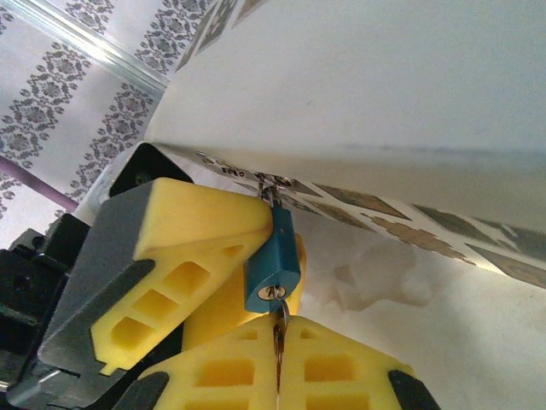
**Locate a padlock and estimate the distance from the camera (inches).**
(273, 267), 4 inches

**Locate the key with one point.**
(279, 328)

